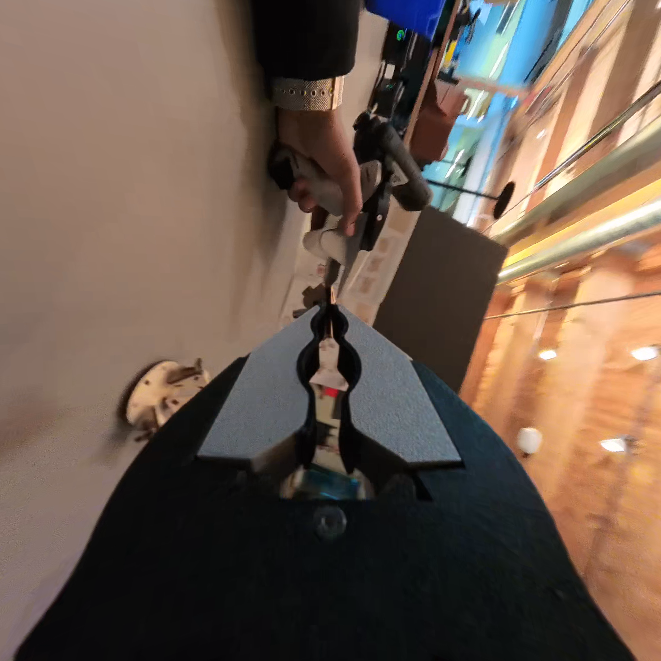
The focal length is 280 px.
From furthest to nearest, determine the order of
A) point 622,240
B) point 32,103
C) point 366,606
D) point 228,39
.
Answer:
point 622,240 → point 228,39 → point 32,103 → point 366,606

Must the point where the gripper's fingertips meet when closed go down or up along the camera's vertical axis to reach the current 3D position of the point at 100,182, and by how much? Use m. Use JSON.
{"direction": "up", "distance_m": 0.055}

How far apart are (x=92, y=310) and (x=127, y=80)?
0.361 ft

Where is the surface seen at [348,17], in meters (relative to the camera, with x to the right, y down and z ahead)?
(0.012, -0.214, 0.190)

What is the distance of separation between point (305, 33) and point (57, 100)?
0.536 feet

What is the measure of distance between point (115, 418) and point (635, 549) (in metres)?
3.532

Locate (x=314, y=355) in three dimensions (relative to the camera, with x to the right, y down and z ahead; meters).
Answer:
(-0.006, 0.009, 0.102)

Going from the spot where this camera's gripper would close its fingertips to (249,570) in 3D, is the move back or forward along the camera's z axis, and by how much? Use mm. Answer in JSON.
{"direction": "back", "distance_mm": 109}

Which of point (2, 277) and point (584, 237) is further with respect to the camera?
point (584, 237)

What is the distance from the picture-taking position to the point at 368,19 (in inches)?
16.68

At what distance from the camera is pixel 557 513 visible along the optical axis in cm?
286.6

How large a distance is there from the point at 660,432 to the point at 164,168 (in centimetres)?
364.3

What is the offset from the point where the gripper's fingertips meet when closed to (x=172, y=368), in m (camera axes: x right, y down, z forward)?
(-0.125, 0.044, 0.068)

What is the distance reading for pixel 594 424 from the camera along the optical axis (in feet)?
9.364

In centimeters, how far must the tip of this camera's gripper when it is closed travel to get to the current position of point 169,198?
12.1

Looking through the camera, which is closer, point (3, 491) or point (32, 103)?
point (32, 103)

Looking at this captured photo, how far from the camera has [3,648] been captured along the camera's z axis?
16.2cm

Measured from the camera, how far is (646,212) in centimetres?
215.7

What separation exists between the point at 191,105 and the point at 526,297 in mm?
5135

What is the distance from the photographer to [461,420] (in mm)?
74

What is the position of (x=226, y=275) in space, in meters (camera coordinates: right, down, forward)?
(-0.100, -0.052, 0.266)

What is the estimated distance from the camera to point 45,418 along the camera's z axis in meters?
0.140

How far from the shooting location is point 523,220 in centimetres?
385.9

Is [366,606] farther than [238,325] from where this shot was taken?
No

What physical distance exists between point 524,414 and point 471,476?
188.70 inches

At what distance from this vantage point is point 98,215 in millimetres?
133

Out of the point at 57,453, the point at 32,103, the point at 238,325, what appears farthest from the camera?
the point at 238,325
